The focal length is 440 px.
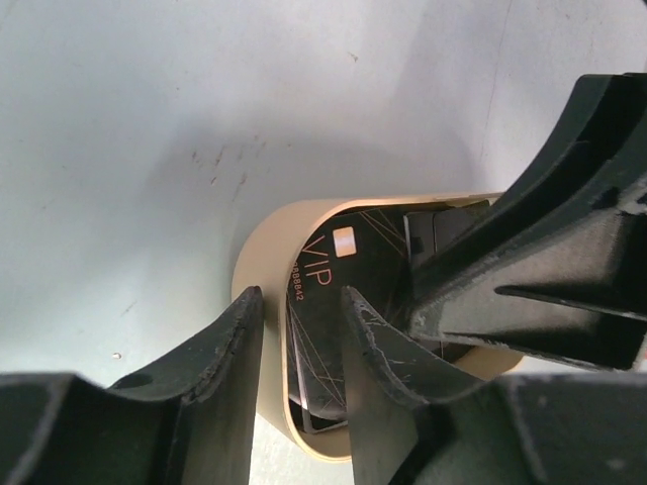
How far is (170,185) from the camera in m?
0.159

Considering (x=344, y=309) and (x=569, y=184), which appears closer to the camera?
(x=344, y=309)

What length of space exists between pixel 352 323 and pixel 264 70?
12.1cm

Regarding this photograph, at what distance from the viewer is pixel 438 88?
25.5 cm

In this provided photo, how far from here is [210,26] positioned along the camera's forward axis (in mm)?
164

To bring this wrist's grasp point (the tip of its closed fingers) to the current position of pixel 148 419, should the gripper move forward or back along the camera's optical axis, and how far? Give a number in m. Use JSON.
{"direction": "back", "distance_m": 0.104}

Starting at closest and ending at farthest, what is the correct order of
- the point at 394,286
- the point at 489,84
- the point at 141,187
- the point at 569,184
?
the point at 141,187, the point at 569,184, the point at 394,286, the point at 489,84

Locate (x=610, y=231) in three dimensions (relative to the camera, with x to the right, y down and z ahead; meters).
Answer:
(0.101, -0.004, 0.157)

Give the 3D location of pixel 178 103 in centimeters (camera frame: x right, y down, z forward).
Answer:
(-5.4, -5.1, 15.8)

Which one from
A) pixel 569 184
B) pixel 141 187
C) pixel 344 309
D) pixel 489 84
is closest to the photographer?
pixel 344 309

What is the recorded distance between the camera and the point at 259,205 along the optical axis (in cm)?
18.4

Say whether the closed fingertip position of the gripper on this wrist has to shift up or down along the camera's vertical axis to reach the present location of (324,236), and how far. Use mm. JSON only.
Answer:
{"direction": "up", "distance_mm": 21}

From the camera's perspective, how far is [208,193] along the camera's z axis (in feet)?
0.553

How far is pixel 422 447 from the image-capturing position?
0.053m

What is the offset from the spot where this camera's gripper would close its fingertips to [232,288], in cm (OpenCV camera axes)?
(-3.0, 0.0, 2.8)

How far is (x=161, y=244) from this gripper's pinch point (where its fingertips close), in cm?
5.6

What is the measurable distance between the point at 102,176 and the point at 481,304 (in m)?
0.144

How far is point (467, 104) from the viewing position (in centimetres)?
27.5

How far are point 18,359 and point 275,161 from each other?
11.8 centimetres

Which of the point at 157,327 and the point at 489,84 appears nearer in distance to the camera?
the point at 157,327

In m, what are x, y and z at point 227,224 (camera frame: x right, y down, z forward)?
(-0.039, -0.007, 0.175)

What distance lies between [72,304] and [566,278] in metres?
0.175

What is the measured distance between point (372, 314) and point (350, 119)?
12.5cm

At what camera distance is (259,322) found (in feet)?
0.424

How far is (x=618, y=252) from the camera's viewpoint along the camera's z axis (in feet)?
0.525

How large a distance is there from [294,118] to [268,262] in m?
0.073
